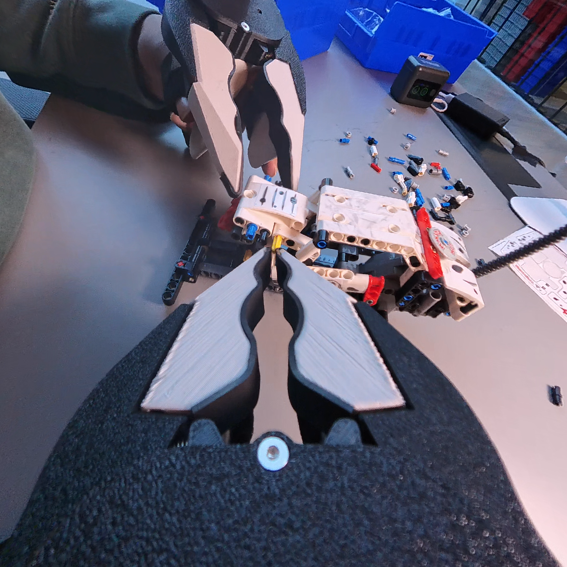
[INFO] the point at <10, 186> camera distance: 0.19 meters
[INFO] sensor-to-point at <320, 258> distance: 0.18 meters
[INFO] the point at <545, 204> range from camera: 0.42 meters
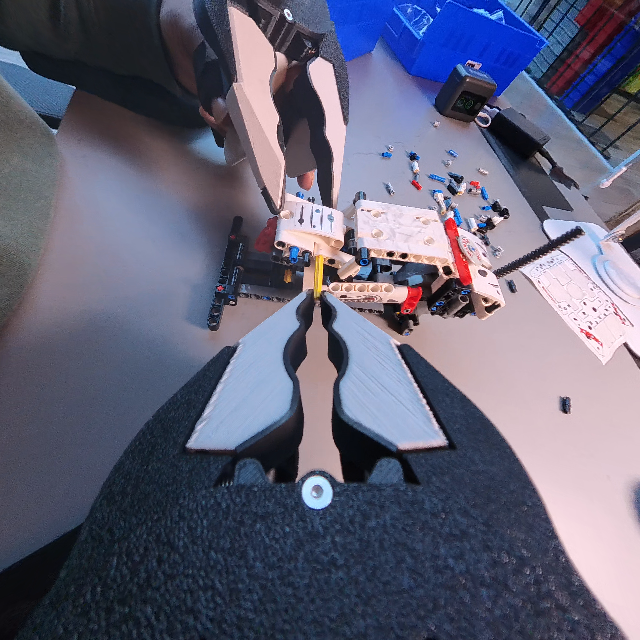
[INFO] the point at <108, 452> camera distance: 0.14 meters
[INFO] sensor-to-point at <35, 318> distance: 0.16 meters
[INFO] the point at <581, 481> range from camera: 0.22 meters
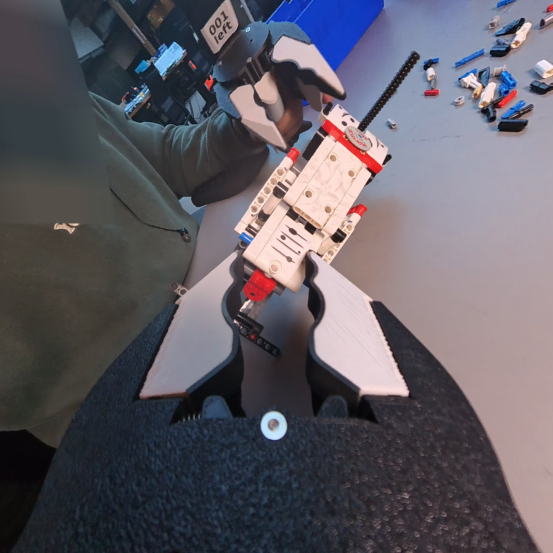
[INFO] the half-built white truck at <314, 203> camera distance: 0.15 meters
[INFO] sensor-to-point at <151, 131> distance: 0.40 meters
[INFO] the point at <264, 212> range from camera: 0.15 meters
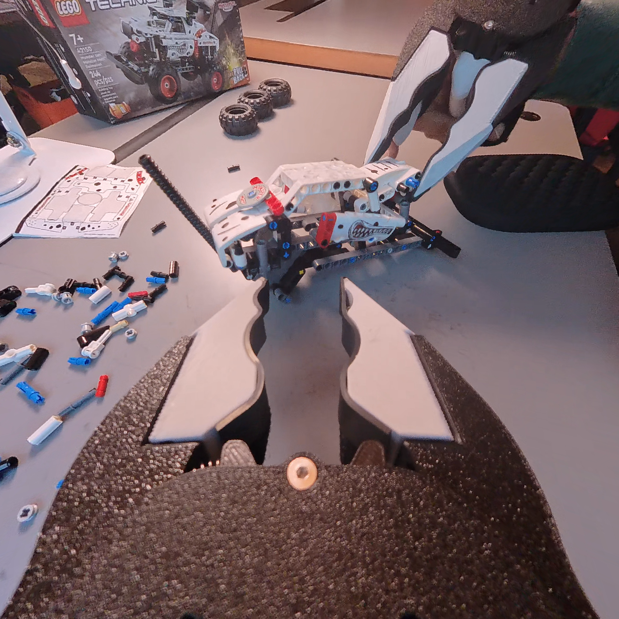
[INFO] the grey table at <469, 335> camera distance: 0.21 meters
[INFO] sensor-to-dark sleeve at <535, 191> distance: 0.28 meters
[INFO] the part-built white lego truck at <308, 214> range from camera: 0.18 meters
